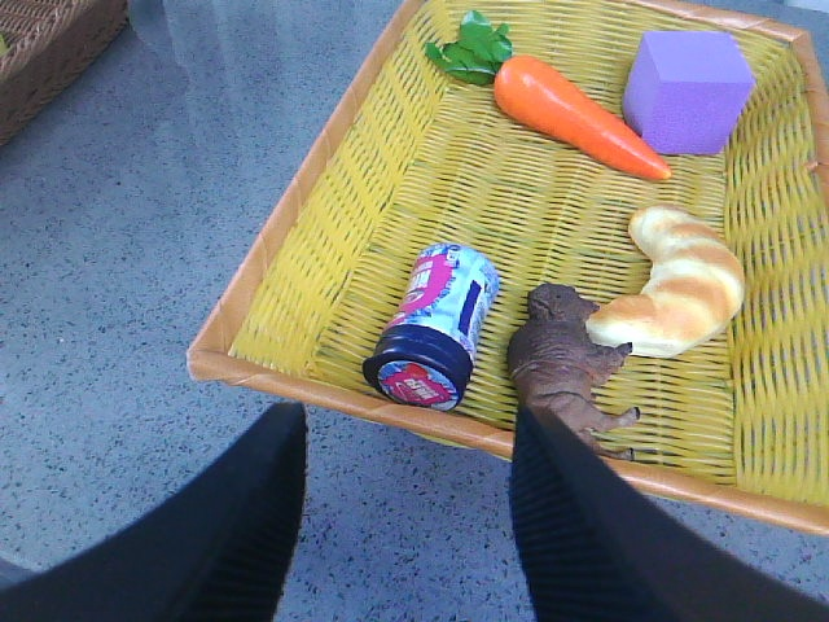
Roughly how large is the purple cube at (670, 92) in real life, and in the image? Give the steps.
True span ~ 8.3 cm
Edge pixels: (624, 92), (750, 92)
Apparent span = 750 - 624 = 126 px
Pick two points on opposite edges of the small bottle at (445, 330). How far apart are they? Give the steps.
True span ~ 4.1 cm
Edge pixels: (399, 307), (475, 346)
Apparent span = sqrt((475 - 399)**2 + (346 - 307)**2) = 85 px
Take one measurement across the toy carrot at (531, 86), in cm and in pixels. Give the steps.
True span ~ 17.7 cm
Edge pixels: (460, 37), (664, 179)
Apparent span = sqrt((664 - 460)**2 + (179 - 37)**2) = 249 px
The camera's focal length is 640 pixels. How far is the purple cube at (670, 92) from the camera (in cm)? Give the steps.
Distance from the camera = focal length * true span / apparent span = 640 * 8.3 / 126 = 42.2 cm
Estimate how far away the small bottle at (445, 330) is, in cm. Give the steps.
Distance from the camera = focal length * true span / apparent span = 640 * 4.1 / 85 = 30.9 cm
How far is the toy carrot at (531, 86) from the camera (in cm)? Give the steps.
Distance from the camera = focal length * true span / apparent span = 640 * 17.7 / 249 = 45.5 cm
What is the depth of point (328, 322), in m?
0.35
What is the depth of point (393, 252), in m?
0.39
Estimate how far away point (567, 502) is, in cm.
8.3
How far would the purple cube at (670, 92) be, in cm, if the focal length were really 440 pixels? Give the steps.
Distance from the camera = focal length * true span / apparent span = 440 * 8.3 / 126 = 29.0 cm
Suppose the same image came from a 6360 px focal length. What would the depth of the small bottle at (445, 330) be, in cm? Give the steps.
Distance from the camera = focal length * true span / apparent span = 6360 * 4.1 / 85 = 306.8 cm
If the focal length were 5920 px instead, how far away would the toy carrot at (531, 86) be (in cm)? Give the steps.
Distance from the camera = focal length * true span / apparent span = 5920 * 17.7 / 249 = 420.8 cm
